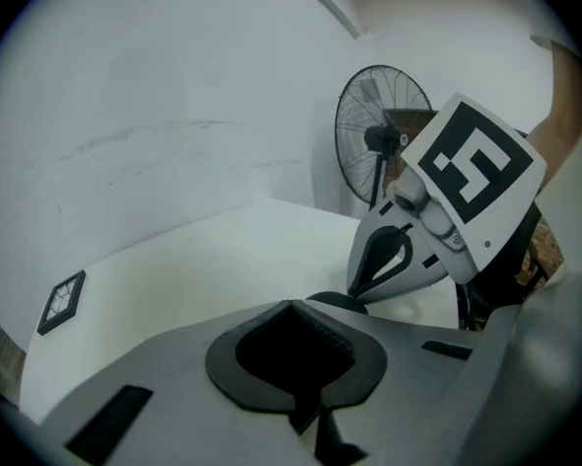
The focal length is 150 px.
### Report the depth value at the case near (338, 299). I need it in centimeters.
14.1 cm

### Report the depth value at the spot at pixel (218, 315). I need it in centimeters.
15.8 cm

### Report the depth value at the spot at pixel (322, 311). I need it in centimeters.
9.0 cm

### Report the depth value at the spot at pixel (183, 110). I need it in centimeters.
27.5 cm

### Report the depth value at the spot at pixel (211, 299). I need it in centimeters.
17.8 cm

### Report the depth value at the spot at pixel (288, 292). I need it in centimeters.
19.4 cm

